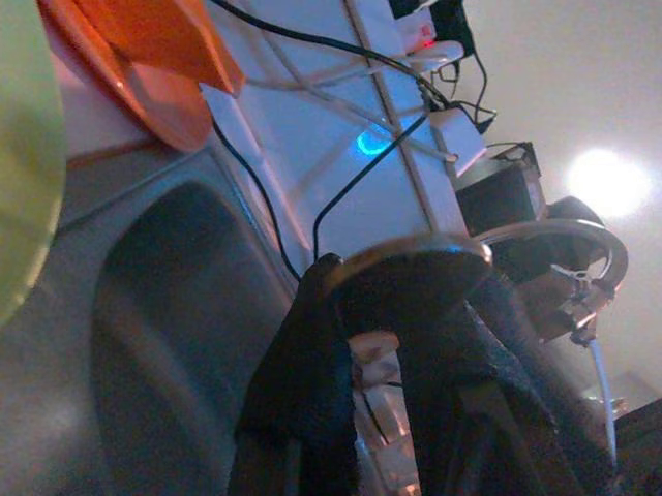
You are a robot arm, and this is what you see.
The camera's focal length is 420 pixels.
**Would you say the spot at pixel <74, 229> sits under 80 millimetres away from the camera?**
No

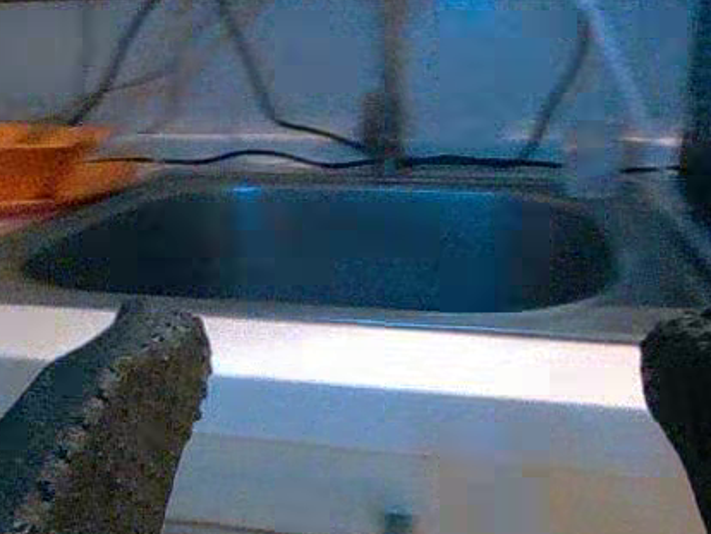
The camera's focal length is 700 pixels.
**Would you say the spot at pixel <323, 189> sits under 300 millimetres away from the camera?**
No

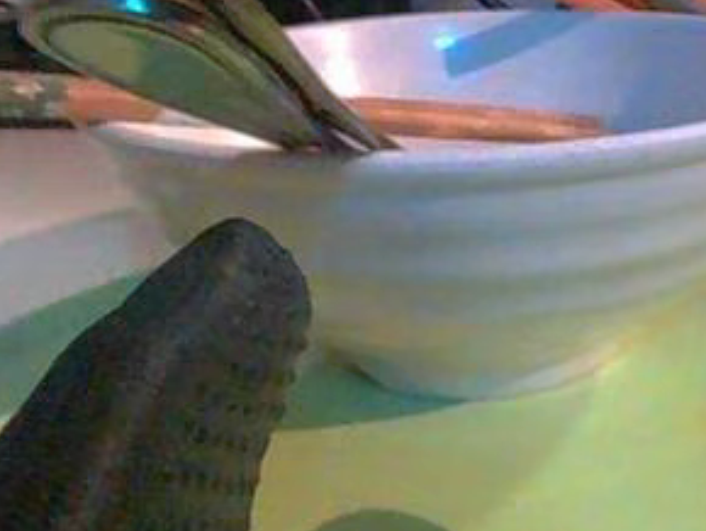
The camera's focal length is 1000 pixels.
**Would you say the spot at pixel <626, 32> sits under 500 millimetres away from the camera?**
Yes

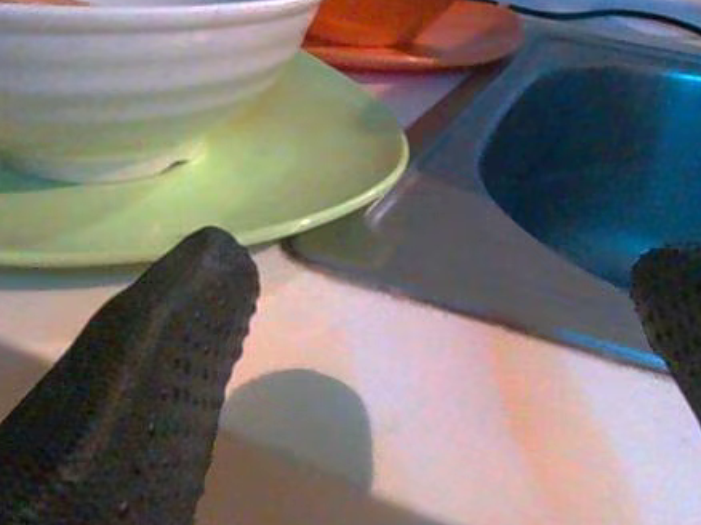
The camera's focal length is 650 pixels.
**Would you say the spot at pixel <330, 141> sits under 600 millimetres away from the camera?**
Yes

